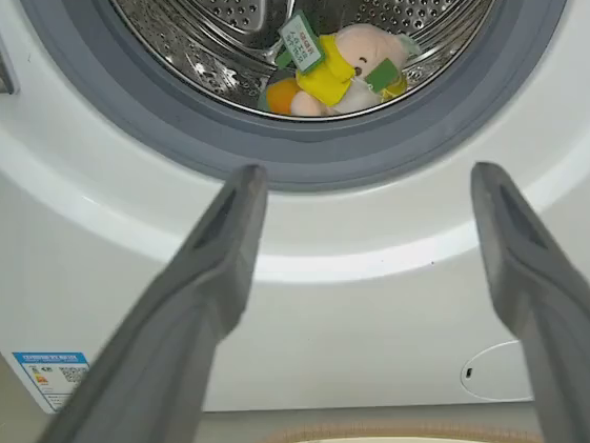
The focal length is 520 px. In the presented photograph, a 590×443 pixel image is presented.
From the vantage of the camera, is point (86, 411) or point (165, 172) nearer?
point (86, 411)

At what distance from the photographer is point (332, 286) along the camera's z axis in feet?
1.433

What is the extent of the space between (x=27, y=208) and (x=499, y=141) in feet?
1.136

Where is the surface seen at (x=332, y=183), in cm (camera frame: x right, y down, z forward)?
(2.8, -2.8, 39.1)

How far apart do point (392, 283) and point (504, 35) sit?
21.7 cm

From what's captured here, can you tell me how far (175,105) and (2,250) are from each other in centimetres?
17.7

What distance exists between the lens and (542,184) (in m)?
0.362

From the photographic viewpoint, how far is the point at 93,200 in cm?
41.8

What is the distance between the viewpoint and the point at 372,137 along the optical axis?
1.285 ft

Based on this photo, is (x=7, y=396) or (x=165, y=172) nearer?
(x=165, y=172)

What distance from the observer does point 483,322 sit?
45.7cm

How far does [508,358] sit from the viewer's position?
1.610 ft

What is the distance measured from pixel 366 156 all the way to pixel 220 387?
30.4 centimetres

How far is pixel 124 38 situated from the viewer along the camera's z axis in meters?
0.402

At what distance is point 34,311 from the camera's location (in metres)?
0.492

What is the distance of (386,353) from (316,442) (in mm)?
107

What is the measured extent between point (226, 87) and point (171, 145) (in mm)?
120

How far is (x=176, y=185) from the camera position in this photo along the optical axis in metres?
0.409

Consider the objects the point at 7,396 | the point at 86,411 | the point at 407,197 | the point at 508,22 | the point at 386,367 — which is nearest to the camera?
the point at 86,411

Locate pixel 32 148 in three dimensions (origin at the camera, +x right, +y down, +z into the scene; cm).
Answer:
(-18.6, -5.3, 39.5)

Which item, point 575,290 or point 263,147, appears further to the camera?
point 263,147

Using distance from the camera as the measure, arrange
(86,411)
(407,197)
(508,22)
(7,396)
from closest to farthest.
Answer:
(86,411), (508,22), (407,197), (7,396)

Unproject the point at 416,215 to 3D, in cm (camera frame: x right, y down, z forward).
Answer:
(9.6, -0.4, 40.4)
